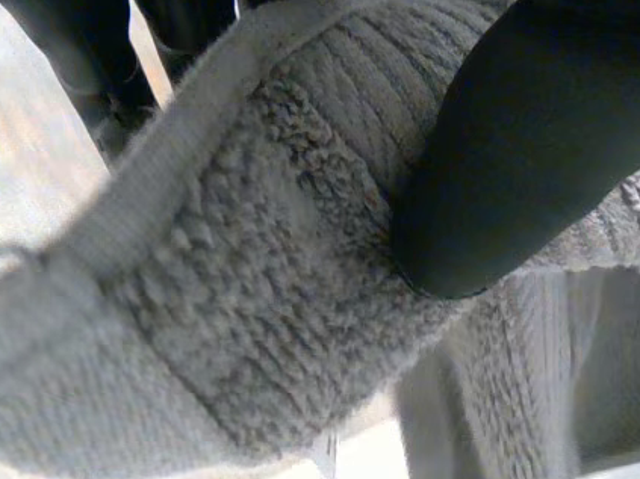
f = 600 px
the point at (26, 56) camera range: 21.5 inches.
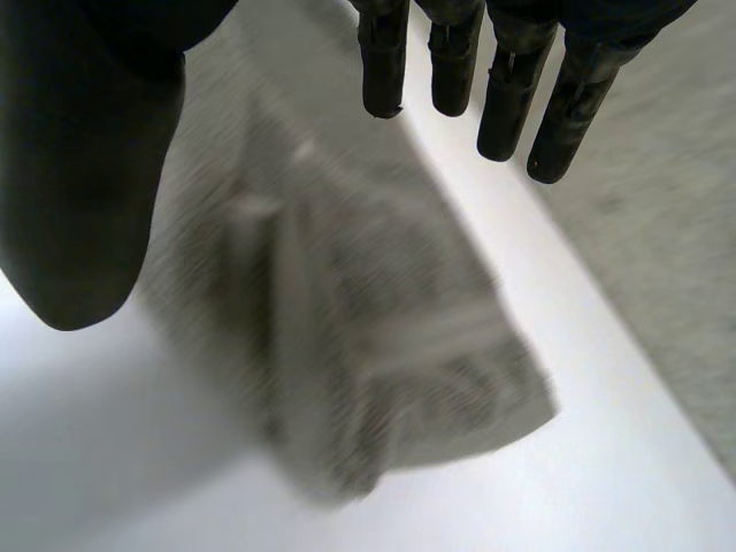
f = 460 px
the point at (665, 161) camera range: 21.6 inches.
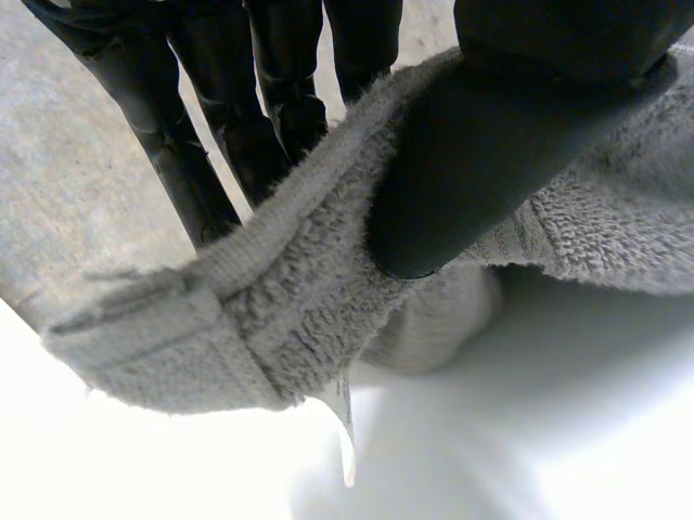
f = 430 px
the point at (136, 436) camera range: 14.8 inches.
